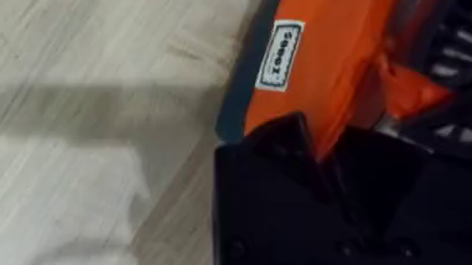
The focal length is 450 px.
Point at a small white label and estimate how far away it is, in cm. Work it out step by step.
Location: (280, 56)
Opposite edges: (270, 89), (288, 20)
Size in pixels = sqrt((288 - 270)^2 + (89 - 20)^2) = 71 px
Physical size: about 3.4 cm
Distance = focal length * physical size / size in pixels = 450 * 3.4 / 71 = 21.5 cm
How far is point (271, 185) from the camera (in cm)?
14.8
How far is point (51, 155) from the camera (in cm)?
24.5
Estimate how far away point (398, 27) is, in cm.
18.0
